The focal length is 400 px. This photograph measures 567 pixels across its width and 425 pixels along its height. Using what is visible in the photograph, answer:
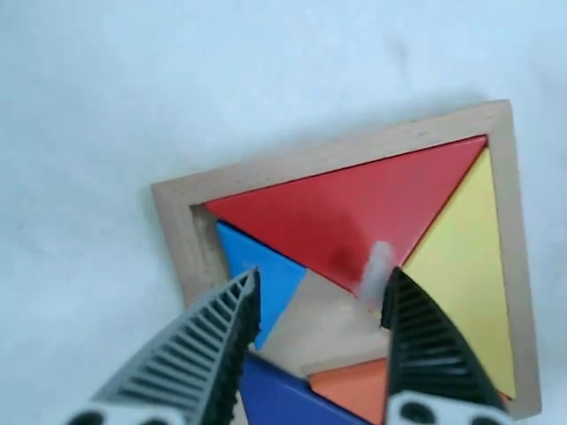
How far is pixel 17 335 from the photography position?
0.465ft

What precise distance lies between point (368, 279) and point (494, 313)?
0.166 ft

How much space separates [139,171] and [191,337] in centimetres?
6.4

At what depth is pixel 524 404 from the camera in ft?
0.506

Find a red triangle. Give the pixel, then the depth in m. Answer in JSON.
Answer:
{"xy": [354, 212], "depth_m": 0.136}

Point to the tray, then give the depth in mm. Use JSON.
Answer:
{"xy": [177, 240], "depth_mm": 135}

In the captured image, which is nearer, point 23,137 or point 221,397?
point 221,397

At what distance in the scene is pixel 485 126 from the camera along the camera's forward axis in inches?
5.34

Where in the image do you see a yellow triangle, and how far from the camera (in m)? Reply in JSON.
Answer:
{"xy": [469, 257], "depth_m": 0.143}

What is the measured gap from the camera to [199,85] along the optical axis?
0.437 ft

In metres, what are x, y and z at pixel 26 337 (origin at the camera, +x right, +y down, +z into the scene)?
(-0.091, 0.044, 0.142)

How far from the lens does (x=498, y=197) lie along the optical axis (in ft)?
0.460

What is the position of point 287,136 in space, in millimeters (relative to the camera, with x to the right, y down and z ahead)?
(1, -26, 138)

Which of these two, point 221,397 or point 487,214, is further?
point 487,214

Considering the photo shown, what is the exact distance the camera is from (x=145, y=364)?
3.49 inches

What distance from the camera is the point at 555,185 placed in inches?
5.87

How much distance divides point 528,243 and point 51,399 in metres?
0.186

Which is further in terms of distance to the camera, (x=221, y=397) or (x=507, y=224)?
(x=507, y=224)

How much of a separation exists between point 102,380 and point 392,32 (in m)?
0.160

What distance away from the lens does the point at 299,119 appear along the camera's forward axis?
137mm
